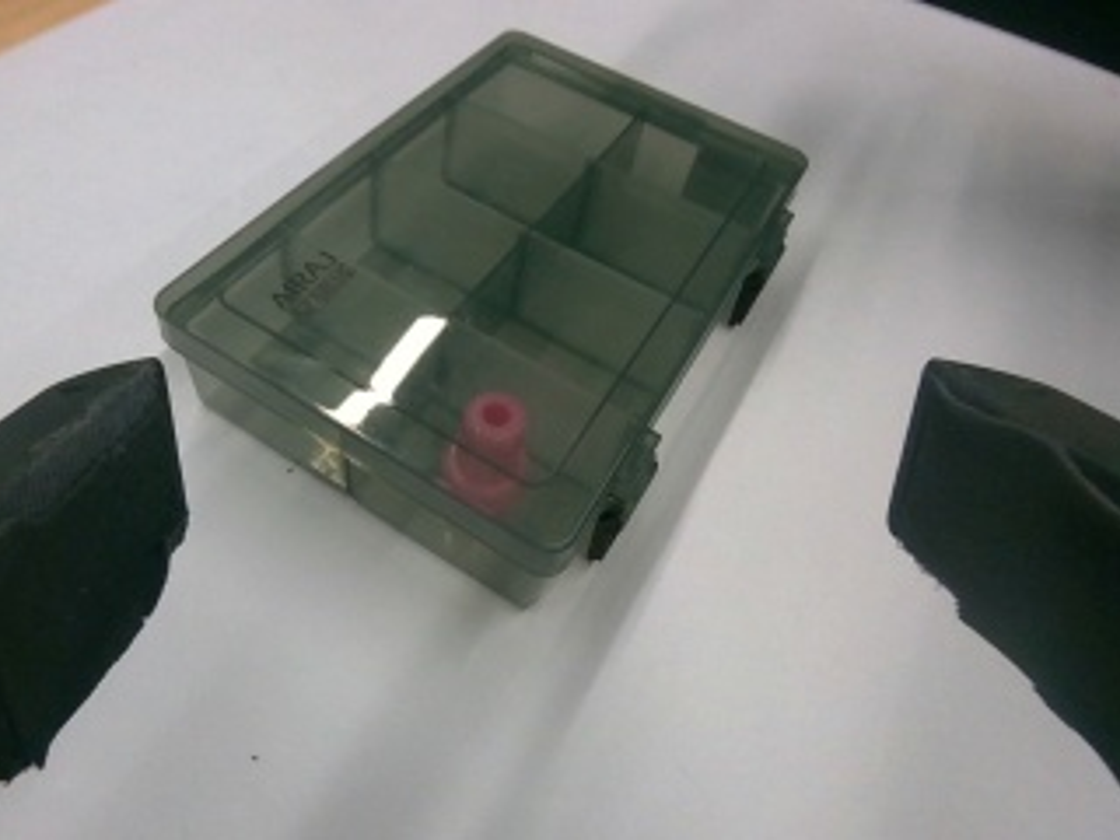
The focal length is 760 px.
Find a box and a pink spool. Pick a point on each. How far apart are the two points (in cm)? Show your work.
Box: at (442, 323), depth ≈ 22.3 cm
Pink spool: at (484, 460), depth ≈ 19.4 cm
Difference across the image ≈ 4.0 cm
Depth difference = 22.3 - 19.4 = 2.9 cm
Total distance = √(difference across the image² + depth difference²) = √(4.0² + 2.9²) = 4.9 cm
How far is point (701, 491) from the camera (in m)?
0.249
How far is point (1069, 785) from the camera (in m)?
0.205
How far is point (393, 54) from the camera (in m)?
0.380
